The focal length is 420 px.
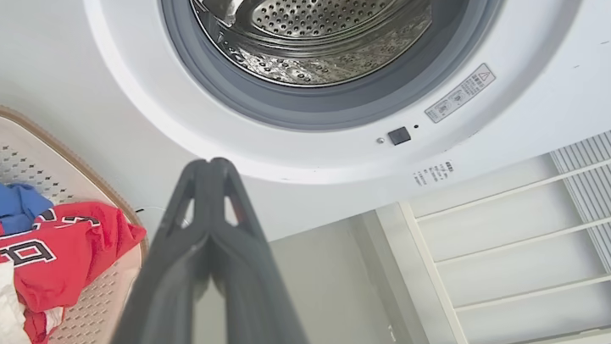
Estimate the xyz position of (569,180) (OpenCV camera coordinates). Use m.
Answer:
(1.079, 0.033, 1.930)

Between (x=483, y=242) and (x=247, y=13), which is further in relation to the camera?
(x=483, y=242)

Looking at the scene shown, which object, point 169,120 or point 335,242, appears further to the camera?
point 335,242

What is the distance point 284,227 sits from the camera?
0.650 metres

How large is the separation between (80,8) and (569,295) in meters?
2.174

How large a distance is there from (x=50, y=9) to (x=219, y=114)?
0.230 metres

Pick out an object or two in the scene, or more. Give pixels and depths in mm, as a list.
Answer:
- white rack (579, 274): 1960 mm

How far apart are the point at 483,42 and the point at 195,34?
0.310 m

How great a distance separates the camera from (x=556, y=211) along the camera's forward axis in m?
1.965

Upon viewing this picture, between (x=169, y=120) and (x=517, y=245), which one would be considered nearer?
(x=169, y=120)

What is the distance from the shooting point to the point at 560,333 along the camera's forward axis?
6.518ft

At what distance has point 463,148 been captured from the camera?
544 mm

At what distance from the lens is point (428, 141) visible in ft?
1.825

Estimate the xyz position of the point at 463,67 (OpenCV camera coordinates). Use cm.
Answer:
(17.2, -11.6, 48.9)

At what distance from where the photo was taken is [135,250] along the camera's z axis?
527 mm

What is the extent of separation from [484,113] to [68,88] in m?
0.500

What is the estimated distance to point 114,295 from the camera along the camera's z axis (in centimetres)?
49.9

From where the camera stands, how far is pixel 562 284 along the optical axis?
197.9cm
